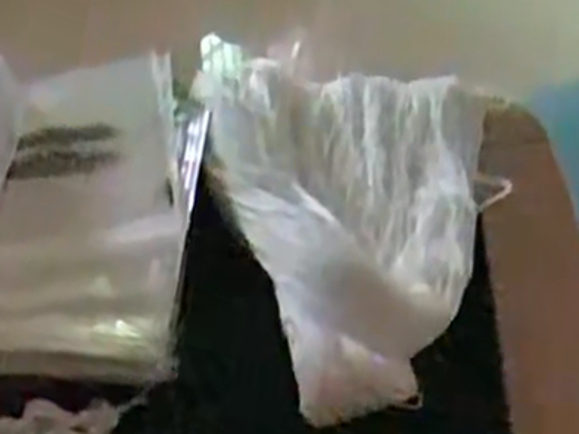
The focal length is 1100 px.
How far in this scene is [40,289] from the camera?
509 mm

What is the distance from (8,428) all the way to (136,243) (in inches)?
4.25

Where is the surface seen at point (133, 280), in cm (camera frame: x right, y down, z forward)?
(-7.3, 3.0, 51.0)

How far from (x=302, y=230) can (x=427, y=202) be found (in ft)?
0.26

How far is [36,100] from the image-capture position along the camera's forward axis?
0.64 metres

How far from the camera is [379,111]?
2.025 feet

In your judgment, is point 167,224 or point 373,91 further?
point 373,91

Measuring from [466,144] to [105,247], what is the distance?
0.668 feet

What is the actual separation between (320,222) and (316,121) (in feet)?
0.35

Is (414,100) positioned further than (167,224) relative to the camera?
Yes

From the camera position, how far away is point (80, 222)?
1.816 feet

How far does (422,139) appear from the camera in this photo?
0.60m

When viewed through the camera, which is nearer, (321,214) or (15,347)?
(15,347)

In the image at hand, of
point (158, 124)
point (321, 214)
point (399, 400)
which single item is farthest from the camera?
point (158, 124)

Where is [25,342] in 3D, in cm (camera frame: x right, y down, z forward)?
(-11.7, 5.6, 48.3)

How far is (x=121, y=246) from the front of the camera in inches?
20.97

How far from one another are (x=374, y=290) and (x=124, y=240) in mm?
130

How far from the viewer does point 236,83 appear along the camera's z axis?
643 mm

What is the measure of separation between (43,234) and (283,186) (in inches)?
4.85

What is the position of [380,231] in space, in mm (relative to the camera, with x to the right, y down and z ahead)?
(45, 7, 548)

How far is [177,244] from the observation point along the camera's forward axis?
20.65 inches

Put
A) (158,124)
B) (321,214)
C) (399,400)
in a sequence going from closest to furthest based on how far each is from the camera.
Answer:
1. (399,400)
2. (321,214)
3. (158,124)

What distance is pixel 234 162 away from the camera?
576 mm
